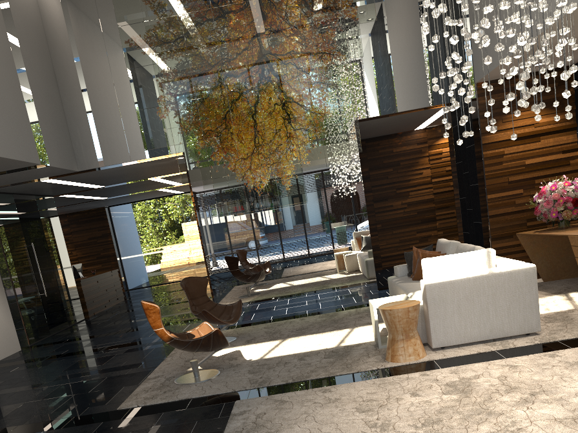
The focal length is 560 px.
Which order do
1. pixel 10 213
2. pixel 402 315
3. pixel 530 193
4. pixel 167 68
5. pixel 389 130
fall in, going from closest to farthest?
1. pixel 402 315
2. pixel 530 193
3. pixel 167 68
4. pixel 10 213
5. pixel 389 130

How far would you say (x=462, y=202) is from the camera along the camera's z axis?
9331mm

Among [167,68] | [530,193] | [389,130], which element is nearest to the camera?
[530,193]

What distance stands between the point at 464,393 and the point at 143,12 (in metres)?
7.08

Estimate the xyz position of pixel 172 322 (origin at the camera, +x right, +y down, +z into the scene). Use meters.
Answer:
(-2.09, 1.89, 9.84)

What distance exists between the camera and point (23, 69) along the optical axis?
850cm

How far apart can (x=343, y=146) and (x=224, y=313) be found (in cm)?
305

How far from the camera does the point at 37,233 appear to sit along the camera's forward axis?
37.5 ft

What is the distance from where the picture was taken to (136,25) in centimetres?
865

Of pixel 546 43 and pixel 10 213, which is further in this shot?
pixel 10 213

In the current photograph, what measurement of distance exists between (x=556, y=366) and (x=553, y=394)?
24.9 inches

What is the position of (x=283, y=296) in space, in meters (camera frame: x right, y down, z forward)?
(-0.09, 1.36, 9.54)

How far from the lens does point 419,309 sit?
16.8ft

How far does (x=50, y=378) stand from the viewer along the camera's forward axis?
6907 mm

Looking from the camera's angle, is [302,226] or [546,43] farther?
[302,226]

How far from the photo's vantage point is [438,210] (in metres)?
12.4

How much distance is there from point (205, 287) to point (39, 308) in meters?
4.86

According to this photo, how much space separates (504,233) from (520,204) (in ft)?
1.49

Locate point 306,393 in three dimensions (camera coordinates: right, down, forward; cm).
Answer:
(15, 148, 453)

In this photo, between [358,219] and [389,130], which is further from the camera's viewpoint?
[389,130]

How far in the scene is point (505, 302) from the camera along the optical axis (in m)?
5.15

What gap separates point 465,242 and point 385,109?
251 centimetres

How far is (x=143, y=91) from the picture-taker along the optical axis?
8661mm
